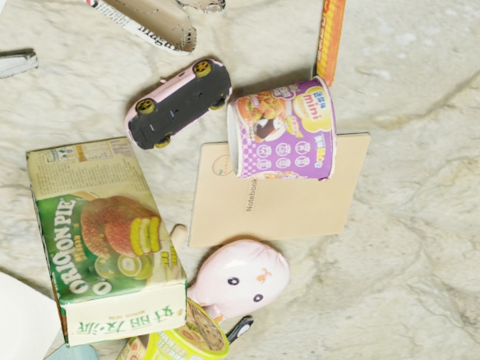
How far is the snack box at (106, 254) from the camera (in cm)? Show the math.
Opposite edges: (85, 142), (129, 338)
Physical size ≈ 19.6 cm
Apparent size = √((129 - 85)² + (338 - 142)²) = 201 px
Focal length ≈ 750 px
Distance = focal length × physical size / apparent size = 750 × 19.6 / 201 = 73.1 cm
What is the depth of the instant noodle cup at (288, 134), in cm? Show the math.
Opposite edges: (227, 126), (335, 126)
Physical size ≈ 11.5 cm
Apparent size = 335 - 227 = 108 px
Distance = focal length × physical size / apparent size = 750 × 11.5 / 108 = 79.9 cm
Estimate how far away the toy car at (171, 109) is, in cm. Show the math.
Opposite edges: (129, 138), (228, 71)
Physical size ≈ 12.4 cm
Apparent size = √((228 - 129)² + (138 - 71)²) = 120 px
Distance = focal length × physical size / apparent size = 750 × 12.4 / 120 = 77.5 cm
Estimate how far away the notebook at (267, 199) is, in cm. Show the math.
Opposite edges: (194, 194), (356, 184)
Physical size ≈ 19.6 cm
Apparent size = √((356 - 194)² + (194 - 184)²) = 162 px
Distance = focal length × physical size / apparent size = 750 × 19.6 / 162 = 90.7 cm
